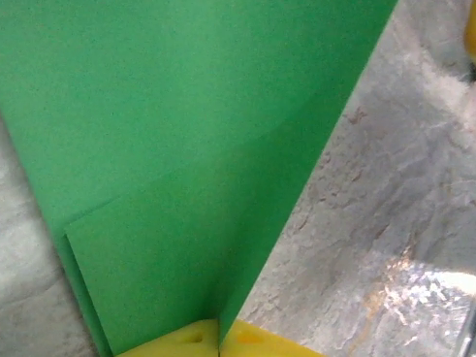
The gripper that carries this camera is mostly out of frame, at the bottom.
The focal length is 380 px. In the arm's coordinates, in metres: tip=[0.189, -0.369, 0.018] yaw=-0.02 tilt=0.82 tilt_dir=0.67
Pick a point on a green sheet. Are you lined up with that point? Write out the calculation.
Green sheet: pixel (171, 96)
Spot straight below the gripper: (205, 337)
Offset right in the image: about -0.013 m
Offset up in the image: about 0.059 m
Image right, in the arm's axes = (cos(yaw), sin(yaw)) = (cos(-0.02), sin(-0.02)) = (1.000, -0.020)
Image up, in the arm's axes = (-sin(yaw), cos(yaw)) = (0.020, 1.000)
Move = offset right * image right + offset up * image up = -0.013 * (1.000, -0.020) + 0.059 * (0.020, 1.000) = (-0.012, 0.059) m
New position = tip + move = (0.189, -0.369) + (-0.012, 0.059) = (0.177, -0.310) m
Length of the move = sqrt((-0.012)^2 + 0.059^2) = 0.060 m
Lined up (within 0.02 m)? 0.060 >= 0.02, so no
